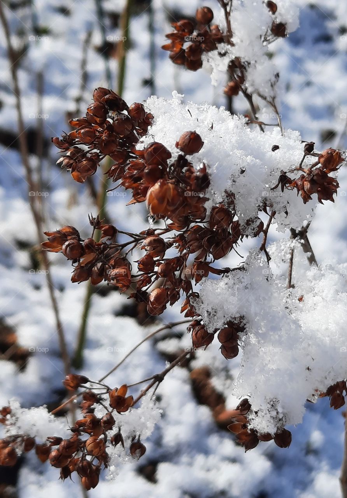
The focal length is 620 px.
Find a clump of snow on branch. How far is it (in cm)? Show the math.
Location: (234, 158)
Edge pixels: (150, 98), (311, 211)
Size in pixels = √((311 - 150)² + (211 - 98)²) = 197 px
Real size ≈ 4.7 cm
Depth = focal length × real size / size in pixels = 620 × 4.7 / 197 = 14.8 cm
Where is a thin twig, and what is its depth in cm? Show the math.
Location: (142, 341)
Edge pixels: (99, 379), (190, 320)
Size in pixels = √((190 - 99)² + (379 - 320)²) = 108 px
Real size ≈ 3.3 cm
Depth = focal length × real size / size in pixels = 620 × 3.3 / 108 = 18.9 cm
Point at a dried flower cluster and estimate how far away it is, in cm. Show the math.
Location: (102, 134)
Edge pixels: (62, 167), (138, 103)
Size in pixels = √((138 - 62)² + (167 - 103)²) = 99 px
Real size ≈ 2.4 cm
Depth = focal length × real size / size in pixels = 620 × 2.4 / 99 = 15.0 cm
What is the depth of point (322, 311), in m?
0.17
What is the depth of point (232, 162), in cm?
13.9
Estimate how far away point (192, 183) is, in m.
0.13
